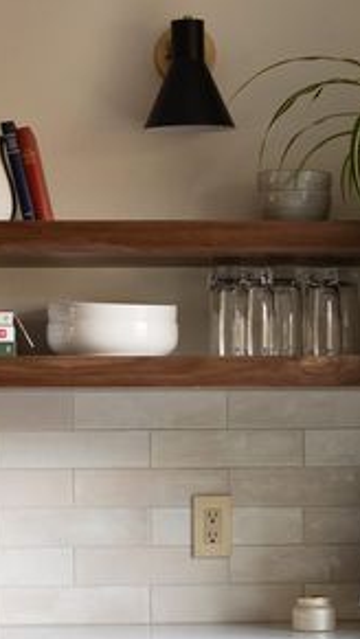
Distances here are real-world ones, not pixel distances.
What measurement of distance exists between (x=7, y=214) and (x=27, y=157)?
0.12m

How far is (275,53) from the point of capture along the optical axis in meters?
3.77

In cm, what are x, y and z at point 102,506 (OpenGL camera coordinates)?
(-16, -38, -368)

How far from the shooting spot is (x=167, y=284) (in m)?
3.70

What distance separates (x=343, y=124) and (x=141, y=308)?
0.65 m

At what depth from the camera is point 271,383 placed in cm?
340

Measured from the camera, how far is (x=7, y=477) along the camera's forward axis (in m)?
3.68

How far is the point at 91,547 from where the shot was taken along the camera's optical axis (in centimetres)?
367

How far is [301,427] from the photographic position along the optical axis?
12.2 feet

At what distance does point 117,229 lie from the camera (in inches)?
136

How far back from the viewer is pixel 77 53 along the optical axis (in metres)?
3.75

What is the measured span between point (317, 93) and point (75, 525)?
3.31 feet

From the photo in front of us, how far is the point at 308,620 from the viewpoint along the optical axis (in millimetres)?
3490

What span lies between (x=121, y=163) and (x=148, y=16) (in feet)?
1.01

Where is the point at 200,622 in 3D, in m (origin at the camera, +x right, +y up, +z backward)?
(0.04, -0.61, -3.66)

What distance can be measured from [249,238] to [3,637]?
35.1 inches

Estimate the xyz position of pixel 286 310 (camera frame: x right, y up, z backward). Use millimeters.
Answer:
(205, 17, -3524)

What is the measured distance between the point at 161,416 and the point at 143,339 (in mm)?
319
